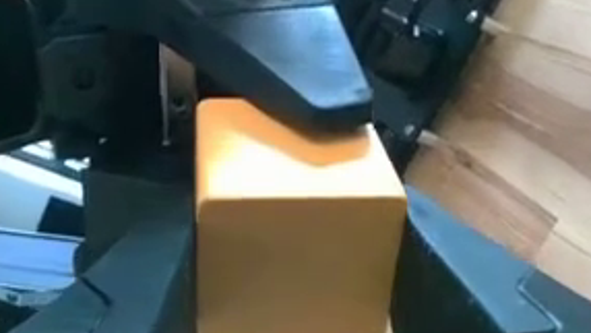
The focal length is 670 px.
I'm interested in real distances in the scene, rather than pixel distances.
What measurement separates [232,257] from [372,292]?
0.070 ft

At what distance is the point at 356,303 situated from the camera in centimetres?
10.2

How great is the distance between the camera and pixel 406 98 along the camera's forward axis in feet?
1.981

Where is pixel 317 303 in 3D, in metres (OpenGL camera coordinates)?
(0.003, -0.020, -0.102)

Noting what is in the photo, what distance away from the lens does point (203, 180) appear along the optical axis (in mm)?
95

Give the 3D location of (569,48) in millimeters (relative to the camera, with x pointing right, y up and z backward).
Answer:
(192, 84, -491)

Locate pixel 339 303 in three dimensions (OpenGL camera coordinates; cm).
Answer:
(0.6, -2.0, -10.2)

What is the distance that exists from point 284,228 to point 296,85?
25mm

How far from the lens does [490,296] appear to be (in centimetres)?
7.4

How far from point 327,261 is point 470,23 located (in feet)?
1.679

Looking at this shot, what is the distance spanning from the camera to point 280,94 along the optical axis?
0.360 ft

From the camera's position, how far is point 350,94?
0.108 m

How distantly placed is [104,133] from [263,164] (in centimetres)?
8.6

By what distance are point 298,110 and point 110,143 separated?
0.083 meters

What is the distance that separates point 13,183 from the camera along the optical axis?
346.3 centimetres

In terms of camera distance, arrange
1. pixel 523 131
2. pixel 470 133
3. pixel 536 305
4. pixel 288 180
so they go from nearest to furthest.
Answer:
pixel 536 305
pixel 288 180
pixel 523 131
pixel 470 133

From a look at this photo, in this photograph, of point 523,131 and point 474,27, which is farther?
point 474,27

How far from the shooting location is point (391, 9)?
1.902 feet

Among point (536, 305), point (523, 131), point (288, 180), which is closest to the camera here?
point (536, 305)

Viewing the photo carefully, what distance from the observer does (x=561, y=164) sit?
46.2 cm

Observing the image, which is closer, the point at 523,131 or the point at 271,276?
the point at 271,276

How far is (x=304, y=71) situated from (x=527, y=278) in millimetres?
50
